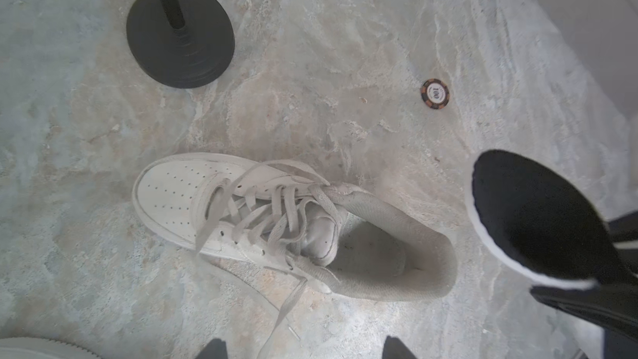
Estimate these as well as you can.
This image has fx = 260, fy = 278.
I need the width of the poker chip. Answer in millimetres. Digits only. 40
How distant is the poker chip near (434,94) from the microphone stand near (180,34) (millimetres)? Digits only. 313
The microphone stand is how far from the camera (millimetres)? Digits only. 279
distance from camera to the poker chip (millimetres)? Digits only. 337
